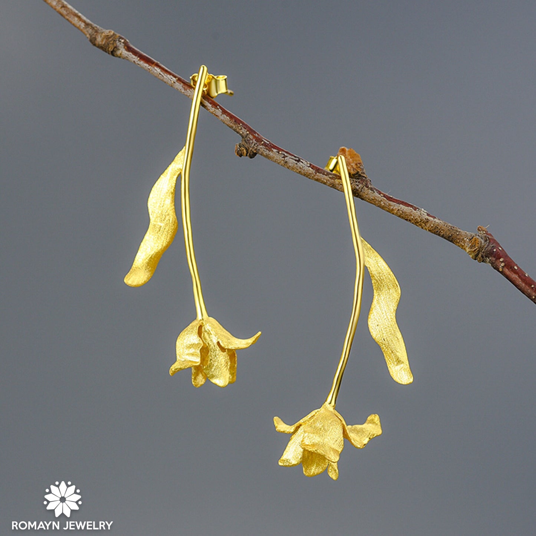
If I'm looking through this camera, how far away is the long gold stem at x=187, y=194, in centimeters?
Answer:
Estimated at 16.5 cm.
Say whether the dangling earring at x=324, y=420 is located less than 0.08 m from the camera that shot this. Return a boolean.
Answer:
false
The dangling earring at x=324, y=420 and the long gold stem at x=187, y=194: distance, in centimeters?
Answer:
Just about 4.5 cm.
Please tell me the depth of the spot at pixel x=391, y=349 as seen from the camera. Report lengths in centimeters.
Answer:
Around 17.1 cm.
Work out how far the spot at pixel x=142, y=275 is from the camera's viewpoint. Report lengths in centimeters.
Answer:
That's 17.2 cm.
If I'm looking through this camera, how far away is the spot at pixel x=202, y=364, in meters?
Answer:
Close to 0.165 m.
